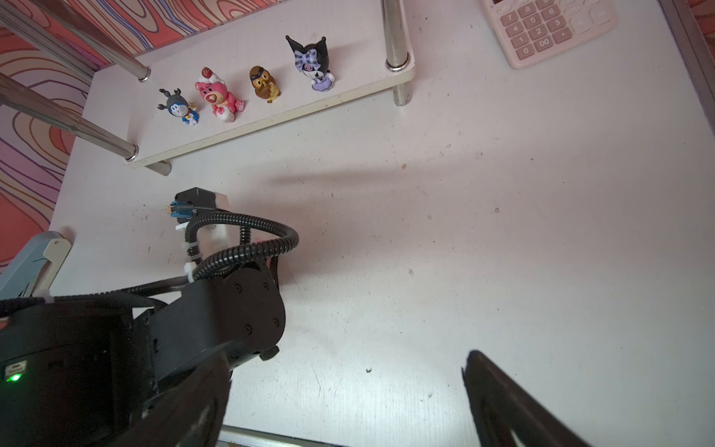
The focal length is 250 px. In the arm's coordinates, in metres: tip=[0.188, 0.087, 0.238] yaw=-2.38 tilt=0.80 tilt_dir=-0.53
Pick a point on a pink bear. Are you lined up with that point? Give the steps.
Pink bear: at (209, 86)
Spot straight below the gripper: (397, 325)
Offset right in the image ≈ -0.227 m
Offset up in the image ≈ 0.288 m
Image right, in the arm's axes = (cos(yaw), sin(yaw)) = (cos(-2.38), sin(-2.38)) = (-0.724, -0.690)
Image up, in the arm's axes = (-sin(yaw), cos(yaw)) = (0.690, -0.724)
Move = offset right · image right + offset up · image up = -0.227 · (-0.724, -0.690) + 0.288 · (0.690, -0.724) = (0.363, -0.052) m
Goal = tip + move = (0.188, 0.087) + (0.363, -0.052) = (0.551, 0.035) m
Length of the move = √(0.363² + (-0.052)²) = 0.367 m
Lined up (within 0.02 m)? 0.367 ≥ 0.02, so no
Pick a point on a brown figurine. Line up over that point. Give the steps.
Brown figurine: at (261, 79)
Spot straight below the gripper: (397, 325)
Offset right in the image ≈ -0.155 m
Offset up in the image ≈ 0.293 m
Image right, in the arm's axes = (cos(yaw), sin(yaw)) = (cos(-2.38), sin(-2.38)) = (-0.724, -0.690)
Image up, in the arm's axes = (-sin(yaw), cos(yaw)) = (0.690, -0.724)
Move = offset right · image right + offset up · image up = -0.155 · (-0.724, -0.690) + 0.293 · (0.690, -0.724) = (0.314, -0.105) m
Goal = tip + move = (0.188, 0.087) + (0.314, -0.105) = (0.502, -0.018) m
Length of the move = √(0.314² + (-0.105)²) = 0.331 m
Lined up before the move (within 0.02 m)? 0.331 ≥ 0.02, so no
